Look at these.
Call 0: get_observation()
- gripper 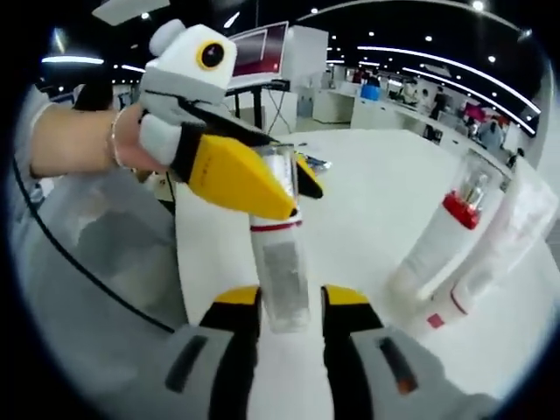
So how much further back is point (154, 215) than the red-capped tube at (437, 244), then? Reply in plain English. 4.4 inches.
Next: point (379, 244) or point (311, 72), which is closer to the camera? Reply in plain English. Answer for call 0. Should be point (379, 244).
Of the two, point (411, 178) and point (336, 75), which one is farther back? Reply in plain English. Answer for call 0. Point (336, 75).
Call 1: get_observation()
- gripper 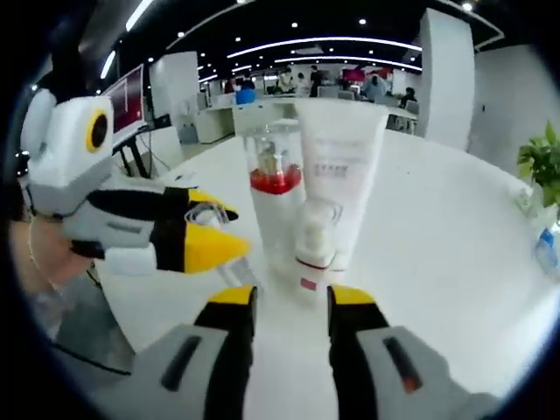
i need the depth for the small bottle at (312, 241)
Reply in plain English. Looks like 4.9 inches.
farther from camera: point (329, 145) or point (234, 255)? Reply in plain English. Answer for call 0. It would be point (329, 145).
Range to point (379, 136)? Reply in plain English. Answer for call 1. About 4.1 inches from the camera.
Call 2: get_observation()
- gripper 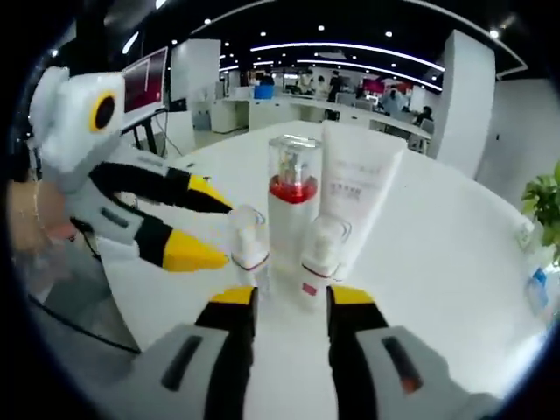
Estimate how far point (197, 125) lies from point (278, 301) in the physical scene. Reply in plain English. It's about 182.7 inches.
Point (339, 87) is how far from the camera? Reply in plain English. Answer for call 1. Close to 145.0 inches.
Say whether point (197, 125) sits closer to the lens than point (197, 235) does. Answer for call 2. No.
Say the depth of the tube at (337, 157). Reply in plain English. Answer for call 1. Roughly 4.3 inches from the viewpoint.
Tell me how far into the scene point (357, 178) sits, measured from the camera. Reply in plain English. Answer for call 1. It's roughly 4.6 inches from the lens.
